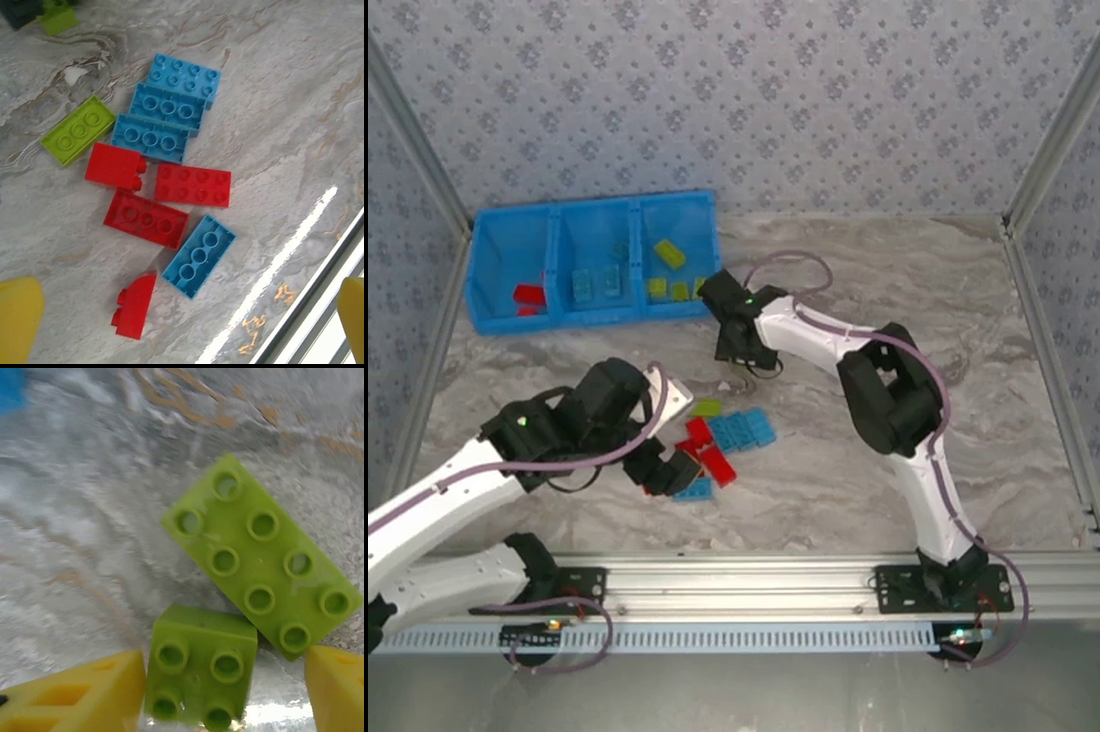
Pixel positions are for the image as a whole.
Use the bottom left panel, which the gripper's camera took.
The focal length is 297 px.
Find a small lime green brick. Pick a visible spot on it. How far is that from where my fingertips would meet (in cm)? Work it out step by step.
Where the fingertips would meet: pixel (225, 662), depth ≈ 9.3 cm
Small lime green brick: pixel (197, 670), depth ≈ 8.7 cm
Forward = object depth − fingertip depth = 8.7 − 9.3 = -0.6 cm
Right of the fingertips ≈ -0.8 cm
Down from the fingertips ≈ 0.0 cm
Straight-line distance = √(forward² + right² + down²) = √((-0.6)² + (-0.8)² + 0.0²) = 1.0 cm
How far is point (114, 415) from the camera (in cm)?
10.2
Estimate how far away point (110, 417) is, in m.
0.102
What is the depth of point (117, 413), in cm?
10.2
